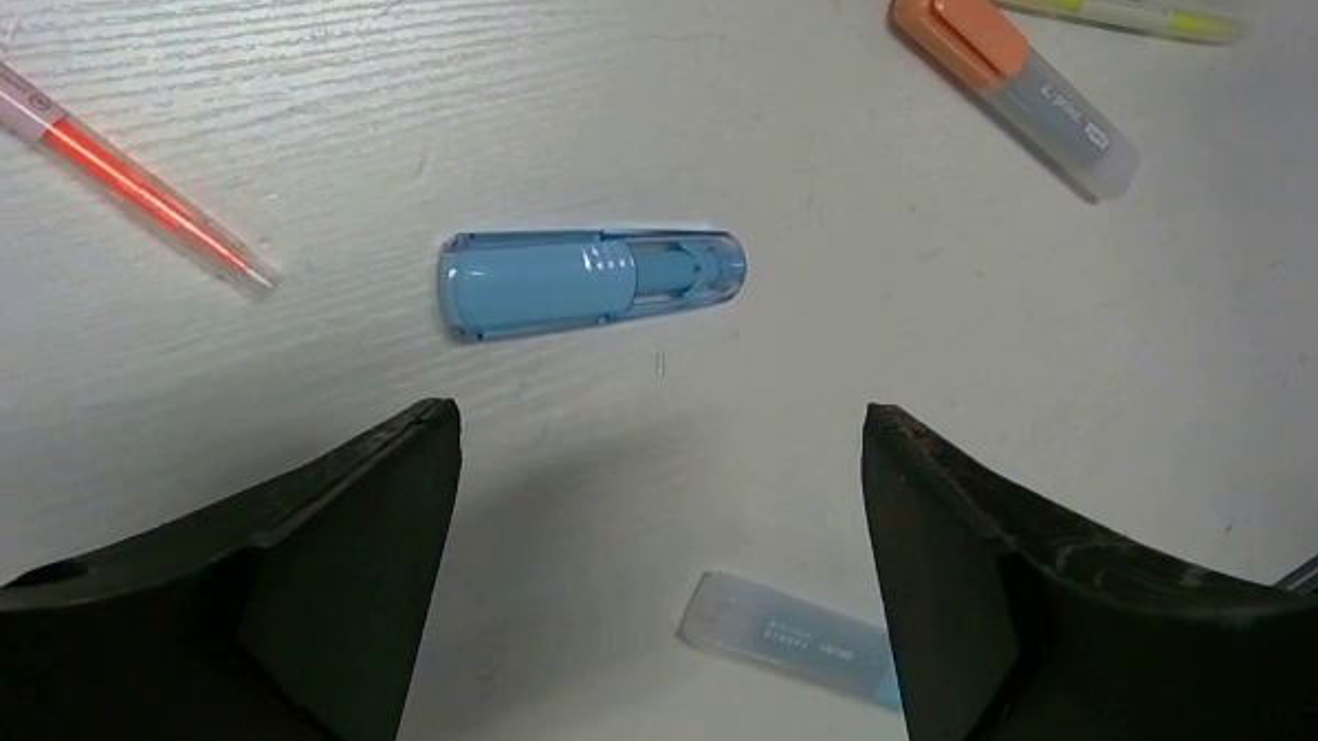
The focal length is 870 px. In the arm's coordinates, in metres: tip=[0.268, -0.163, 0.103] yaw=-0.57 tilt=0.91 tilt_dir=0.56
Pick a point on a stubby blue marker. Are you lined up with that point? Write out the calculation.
Stubby blue marker: at (511, 284)
Where the gripper would land if lowered vertically: (506, 361)
Error right in the picture ≈ -0.003 m
Error up in the picture ≈ 0.021 m
Picture right, in the arm's axes = (cos(yaw), sin(yaw)) = (cos(-0.57), sin(-0.57)) = (0.842, -0.540)
Picture up, in the arm's axes = (-sin(yaw), cos(yaw)) = (0.540, 0.842)
Move = error right × picture right + error up × picture up = -0.003 × (0.842, -0.540) + 0.021 × (0.540, 0.842) = (0.009, 0.019) m
New position = tip + move = (0.268, -0.163) + (0.009, 0.019) = (0.277, -0.144) m
Distance to move = √(0.009² + 0.019²) = 0.021 m
Lined up (within 0.02 m)? 0.021 ≥ 0.02, so no
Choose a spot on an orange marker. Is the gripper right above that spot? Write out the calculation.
Orange marker: at (940, 9)
Where the gripper would land if lowered vertically: (506, 361)
Error right in the picture ≈ 0.129 m
Error up in the picture ≈ 0.101 m
Picture right, in the arm's axes = (cos(yaw), sin(yaw)) = (cos(-0.57), sin(-0.57)) = (0.842, -0.540)
Picture up, in the arm's axes = (-sin(yaw), cos(yaw)) = (0.540, 0.842)
Move = error right × picture right + error up × picture up = 0.129 × (0.842, -0.540) + 0.101 × (0.540, 0.842) = (0.163, 0.015) m
New position = tip + move = (0.268, -0.163) + (0.163, 0.015) = (0.431, -0.148) m
Distance to move = √(0.163² + 0.015²) = 0.164 m
Lined up (within 0.02 m)? 0.164 ≥ 0.02, so no
